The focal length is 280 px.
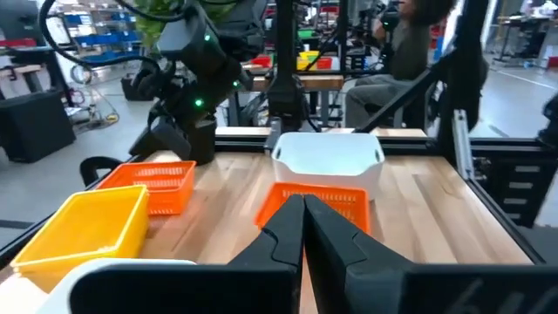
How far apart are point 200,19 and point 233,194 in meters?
0.319

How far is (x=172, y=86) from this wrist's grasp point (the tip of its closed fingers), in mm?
337

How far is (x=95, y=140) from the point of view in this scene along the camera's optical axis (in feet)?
10.294

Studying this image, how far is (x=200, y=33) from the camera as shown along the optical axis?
0.335 metres

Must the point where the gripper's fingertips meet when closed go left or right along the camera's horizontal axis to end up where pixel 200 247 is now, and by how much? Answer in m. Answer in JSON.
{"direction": "left", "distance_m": 0.132}

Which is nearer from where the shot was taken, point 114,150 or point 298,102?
point 298,102

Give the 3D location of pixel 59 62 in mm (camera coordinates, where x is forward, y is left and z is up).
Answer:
(3650, 2890, 1270)

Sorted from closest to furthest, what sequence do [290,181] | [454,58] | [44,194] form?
1. [290,181]
2. [454,58]
3. [44,194]

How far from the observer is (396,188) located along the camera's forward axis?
0.543 metres

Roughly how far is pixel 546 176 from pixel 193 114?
75.5 cm

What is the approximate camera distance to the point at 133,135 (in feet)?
10.569

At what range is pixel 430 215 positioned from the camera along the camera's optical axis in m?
0.465

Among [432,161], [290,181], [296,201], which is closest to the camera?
[296,201]

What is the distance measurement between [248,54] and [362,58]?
6.107 feet

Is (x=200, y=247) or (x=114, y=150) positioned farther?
(x=114, y=150)

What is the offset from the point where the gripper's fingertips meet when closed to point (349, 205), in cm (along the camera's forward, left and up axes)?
(34.0, -9.9, -5.4)

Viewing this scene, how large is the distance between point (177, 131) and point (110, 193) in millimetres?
159

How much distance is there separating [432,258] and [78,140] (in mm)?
3745

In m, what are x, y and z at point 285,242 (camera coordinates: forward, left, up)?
(0.067, -0.001, -0.020)

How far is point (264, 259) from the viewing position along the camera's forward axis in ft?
0.194

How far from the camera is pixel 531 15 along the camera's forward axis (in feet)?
13.804

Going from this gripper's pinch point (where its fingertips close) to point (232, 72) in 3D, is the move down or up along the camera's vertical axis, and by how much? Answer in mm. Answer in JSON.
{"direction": "up", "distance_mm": 138}

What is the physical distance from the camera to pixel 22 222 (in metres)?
1.867

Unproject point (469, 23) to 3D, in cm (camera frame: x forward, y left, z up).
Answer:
(53.3, -36.0, 25.9)

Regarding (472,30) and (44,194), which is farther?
(44,194)

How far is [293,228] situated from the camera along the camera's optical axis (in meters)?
0.075

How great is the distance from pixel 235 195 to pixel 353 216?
0.227 m
